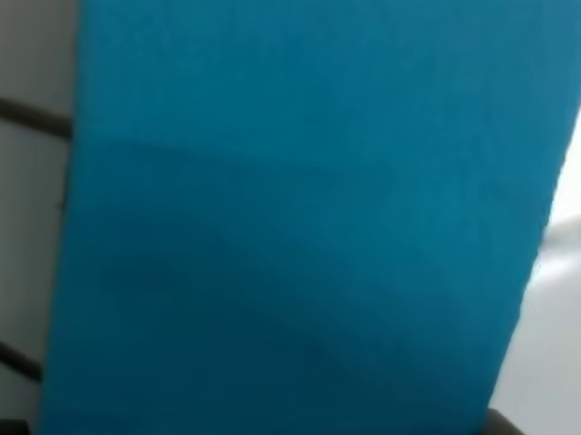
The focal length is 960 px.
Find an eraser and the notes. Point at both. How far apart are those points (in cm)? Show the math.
Eraser: pixel (318, 249), depth ~ 10.4 cm
Notes: pixel (286, 265), depth ~ 10.4 cm
Difference in the image plane ~ 0.4 cm
Depth difference = 10.4 - 10.4 = 0.0 cm
Straight-line distance = sqrt(difference in the image plane**2 + depth difference**2) = sqrt(0.4**2 + 0.0**2) = 0.4 cm
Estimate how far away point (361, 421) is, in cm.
11.0
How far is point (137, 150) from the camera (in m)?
0.099
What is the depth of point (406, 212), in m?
0.103
